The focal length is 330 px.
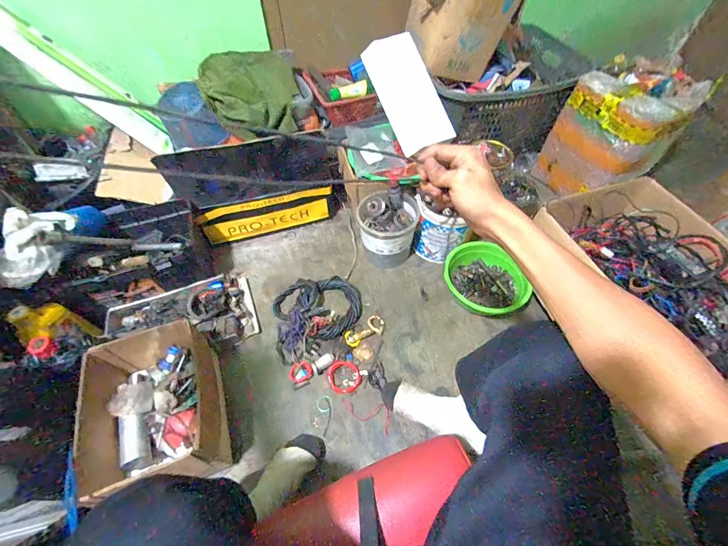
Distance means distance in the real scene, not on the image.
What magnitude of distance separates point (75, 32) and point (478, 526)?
127.4cm

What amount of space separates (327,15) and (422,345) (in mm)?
1013

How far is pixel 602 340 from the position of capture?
0.30 metres

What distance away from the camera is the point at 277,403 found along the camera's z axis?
77.7 centimetres

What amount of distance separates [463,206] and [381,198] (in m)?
0.58

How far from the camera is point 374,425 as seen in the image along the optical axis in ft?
2.42

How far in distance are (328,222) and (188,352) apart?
56.5cm

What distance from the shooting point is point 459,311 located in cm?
90.7

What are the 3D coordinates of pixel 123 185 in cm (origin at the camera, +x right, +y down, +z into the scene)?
(-63.3, -23.1, 86.1)

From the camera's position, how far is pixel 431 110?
942 mm

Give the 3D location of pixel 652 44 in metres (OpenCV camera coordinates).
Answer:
(0.812, -0.642, 0.922)

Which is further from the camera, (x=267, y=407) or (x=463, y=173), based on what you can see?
(x=267, y=407)

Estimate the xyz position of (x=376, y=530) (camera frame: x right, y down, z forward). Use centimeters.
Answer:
(1.7, 35.3, 44.9)

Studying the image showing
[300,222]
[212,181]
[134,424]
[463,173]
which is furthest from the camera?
[300,222]

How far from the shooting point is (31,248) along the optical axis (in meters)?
0.64

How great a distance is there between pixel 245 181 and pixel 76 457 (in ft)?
2.39

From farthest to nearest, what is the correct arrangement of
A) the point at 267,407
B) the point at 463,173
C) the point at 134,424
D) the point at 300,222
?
the point at 300,222 > the point at 267,407 > the point at 134,424 > the point at 463,173

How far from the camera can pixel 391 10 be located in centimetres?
98.2

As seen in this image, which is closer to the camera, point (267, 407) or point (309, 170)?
point (267, 407)

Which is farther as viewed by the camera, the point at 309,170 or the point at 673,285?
the point at 309,170

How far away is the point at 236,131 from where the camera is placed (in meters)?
0.91

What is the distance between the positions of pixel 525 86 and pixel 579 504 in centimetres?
116.1

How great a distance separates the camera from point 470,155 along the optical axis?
1.190 feet
